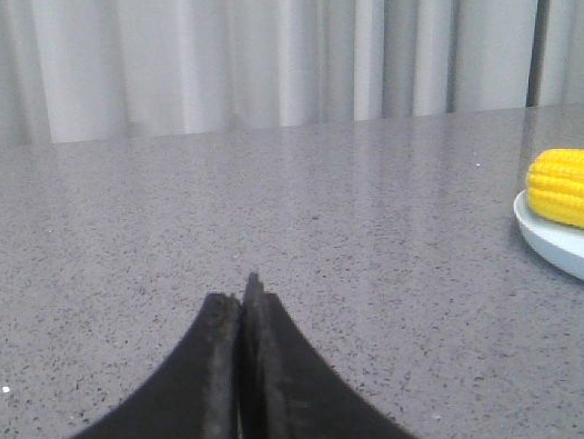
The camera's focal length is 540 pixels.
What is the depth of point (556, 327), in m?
0.276
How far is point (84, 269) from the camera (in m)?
0.374
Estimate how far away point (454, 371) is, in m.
0.250
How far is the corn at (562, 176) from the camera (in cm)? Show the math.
True size: about 5.0 cm
Endpoints: (562, 149), (562, 222)
Size in the image = 222 - 149 = 73 px
Depth = focal length * true size / size in the image = 540 * 5.0 / 73 = 37.0 cm
